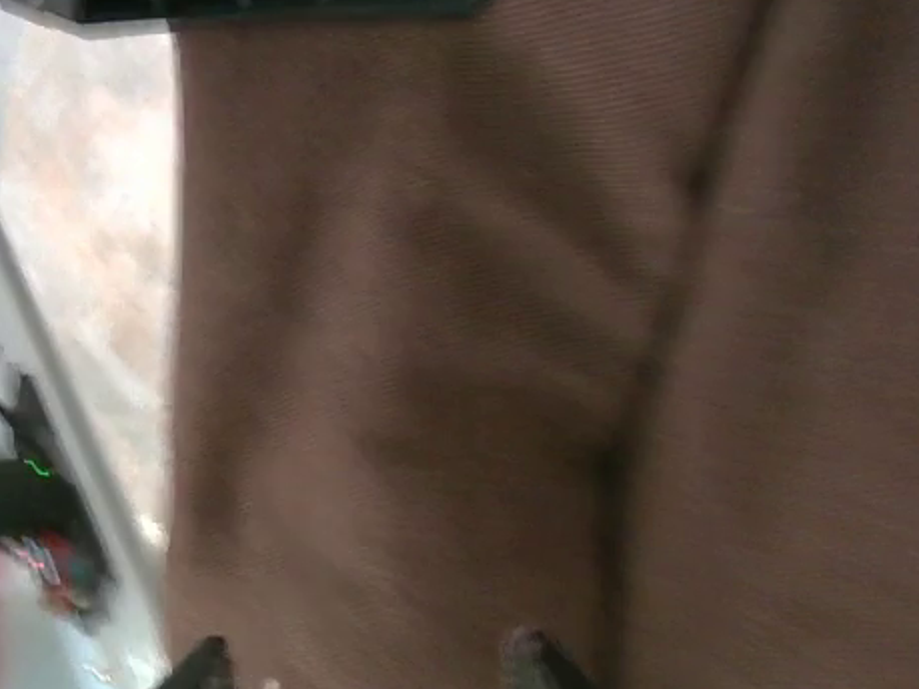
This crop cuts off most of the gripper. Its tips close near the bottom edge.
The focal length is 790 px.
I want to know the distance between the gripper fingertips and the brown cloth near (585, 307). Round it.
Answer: 11 centimetres
